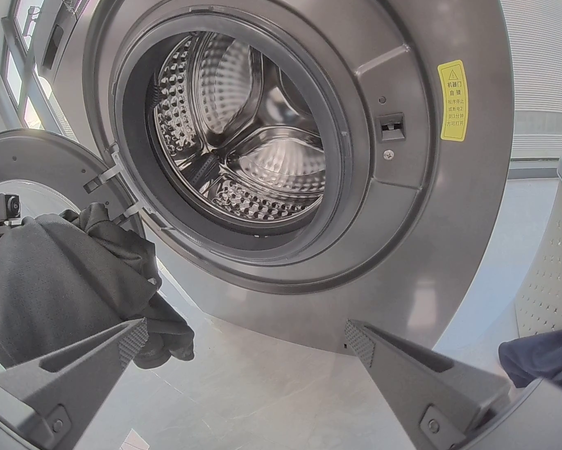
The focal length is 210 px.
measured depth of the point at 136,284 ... 148 mm
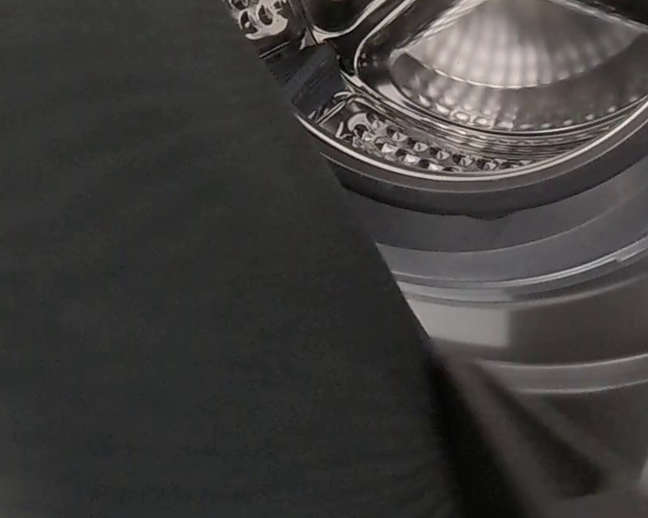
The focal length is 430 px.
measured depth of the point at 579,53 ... 342 mm
